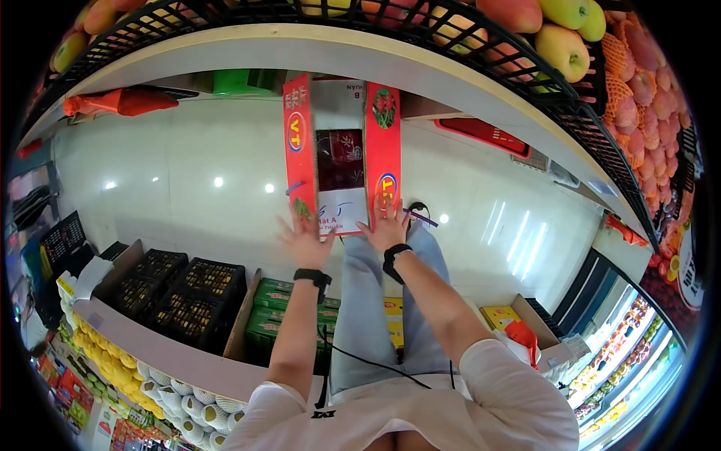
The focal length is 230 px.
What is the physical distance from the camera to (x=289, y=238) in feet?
1.711

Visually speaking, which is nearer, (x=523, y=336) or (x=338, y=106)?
(x=338, y=106)

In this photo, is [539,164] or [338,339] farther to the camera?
[539,164]

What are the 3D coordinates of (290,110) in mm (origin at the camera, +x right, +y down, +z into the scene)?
(-174, -310, 513)

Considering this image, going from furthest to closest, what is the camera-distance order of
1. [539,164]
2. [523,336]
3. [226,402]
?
[523,336], [539,164], [226,402]

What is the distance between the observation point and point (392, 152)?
1.985 feet

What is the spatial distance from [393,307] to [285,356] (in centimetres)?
95.5

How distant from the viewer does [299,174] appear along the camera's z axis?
55.0 cm

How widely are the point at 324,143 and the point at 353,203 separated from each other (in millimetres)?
205

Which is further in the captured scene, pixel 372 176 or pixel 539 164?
pixel 539 164

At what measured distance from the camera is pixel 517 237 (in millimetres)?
2622

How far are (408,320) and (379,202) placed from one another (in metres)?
0.377

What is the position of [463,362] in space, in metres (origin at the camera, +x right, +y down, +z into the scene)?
(0.146, 0.180, 0.258)

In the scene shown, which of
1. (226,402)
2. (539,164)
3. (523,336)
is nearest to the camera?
(226,402)

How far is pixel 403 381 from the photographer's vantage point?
42.4 cm

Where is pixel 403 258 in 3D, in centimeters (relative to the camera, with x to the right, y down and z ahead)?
(9.1, 5.4, 45.8)

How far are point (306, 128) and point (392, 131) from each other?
0.771ft

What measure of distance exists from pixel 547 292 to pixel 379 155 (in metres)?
2.015

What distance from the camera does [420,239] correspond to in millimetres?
970

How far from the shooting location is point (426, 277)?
39.4 cm

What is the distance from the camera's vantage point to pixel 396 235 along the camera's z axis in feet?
1.734

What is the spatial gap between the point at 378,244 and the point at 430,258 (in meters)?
0.441

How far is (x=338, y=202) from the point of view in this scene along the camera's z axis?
0.658 meters
